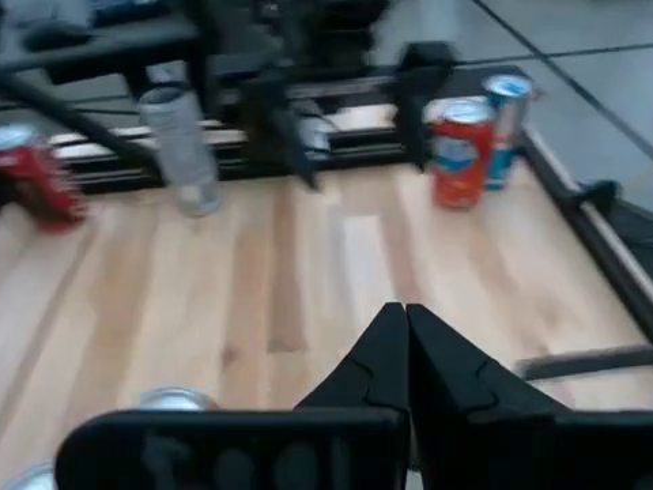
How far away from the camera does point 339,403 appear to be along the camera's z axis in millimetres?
60

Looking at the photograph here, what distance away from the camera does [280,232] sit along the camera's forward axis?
55.7 centimetres

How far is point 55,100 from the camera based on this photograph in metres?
0.578

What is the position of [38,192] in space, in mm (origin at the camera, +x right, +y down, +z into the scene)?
(-334, -61, 544)

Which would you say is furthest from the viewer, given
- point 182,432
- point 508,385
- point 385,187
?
point 385,187

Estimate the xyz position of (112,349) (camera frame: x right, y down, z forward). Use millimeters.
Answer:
(-209, 102, 452)

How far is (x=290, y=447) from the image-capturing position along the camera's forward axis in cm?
3.5

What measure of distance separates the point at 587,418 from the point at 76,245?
63.0 cm

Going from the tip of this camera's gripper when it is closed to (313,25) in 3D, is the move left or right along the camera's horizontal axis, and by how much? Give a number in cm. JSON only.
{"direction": "left", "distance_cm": 2.9}

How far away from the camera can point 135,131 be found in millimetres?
661

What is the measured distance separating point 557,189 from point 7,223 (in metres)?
0.719

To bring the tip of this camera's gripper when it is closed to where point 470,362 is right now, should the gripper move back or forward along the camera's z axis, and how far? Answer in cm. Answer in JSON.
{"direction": "back", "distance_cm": 3.6}

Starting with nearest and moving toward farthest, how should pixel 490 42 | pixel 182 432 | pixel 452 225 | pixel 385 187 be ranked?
pixel 182 432, pixel 452 225, pixel 385 187, pixel 490 42

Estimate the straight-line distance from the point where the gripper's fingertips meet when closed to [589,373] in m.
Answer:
0.358

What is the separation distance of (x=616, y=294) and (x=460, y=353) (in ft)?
1.499

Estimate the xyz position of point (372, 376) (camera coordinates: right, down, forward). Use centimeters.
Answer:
(0.7, 2.0, 6.8)

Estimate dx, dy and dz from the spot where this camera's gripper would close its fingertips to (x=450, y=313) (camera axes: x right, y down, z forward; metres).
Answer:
(0.107, 0.051, 0.333)

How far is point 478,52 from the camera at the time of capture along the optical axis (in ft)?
9.951

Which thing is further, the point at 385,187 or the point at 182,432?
the point at 385,187

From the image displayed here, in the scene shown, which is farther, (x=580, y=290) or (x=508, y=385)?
(x=580, y=290)

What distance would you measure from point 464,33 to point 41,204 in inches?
136.57

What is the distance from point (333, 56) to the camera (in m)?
0.319

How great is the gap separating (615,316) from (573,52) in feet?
10.251

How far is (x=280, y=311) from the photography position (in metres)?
0.465

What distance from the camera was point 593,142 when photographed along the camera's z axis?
2166 mm

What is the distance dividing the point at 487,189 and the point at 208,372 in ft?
1.347

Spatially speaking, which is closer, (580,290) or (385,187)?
(580,290)
